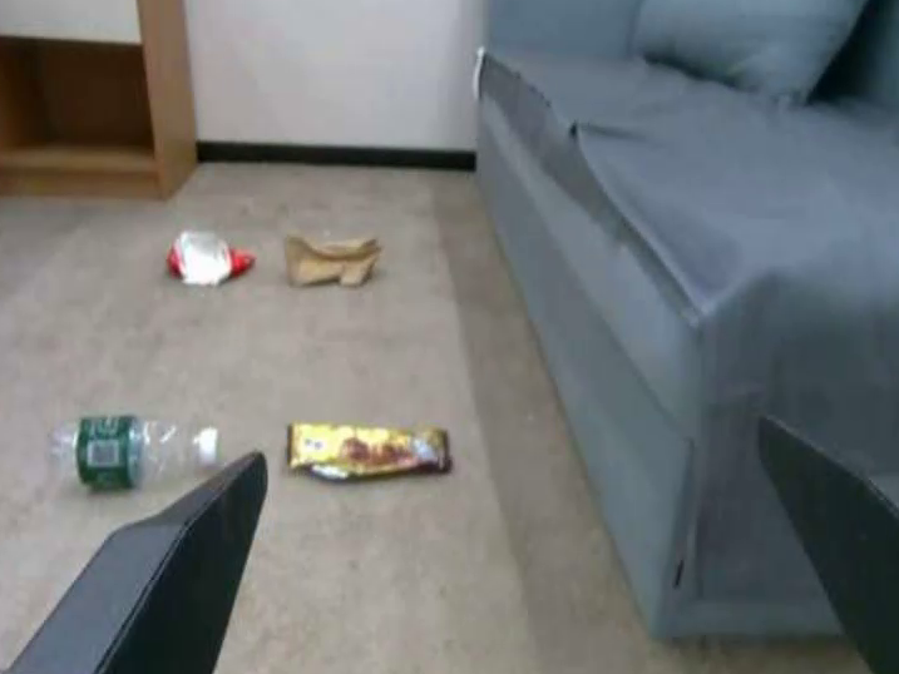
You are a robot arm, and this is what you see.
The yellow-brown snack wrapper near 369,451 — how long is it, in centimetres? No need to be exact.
20 centimetres
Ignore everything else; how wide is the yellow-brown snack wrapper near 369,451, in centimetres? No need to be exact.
6 centimetres
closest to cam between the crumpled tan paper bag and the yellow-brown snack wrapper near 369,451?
The yellow-brown snack wrapper
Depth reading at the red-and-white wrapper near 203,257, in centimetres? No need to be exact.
117 centimetres
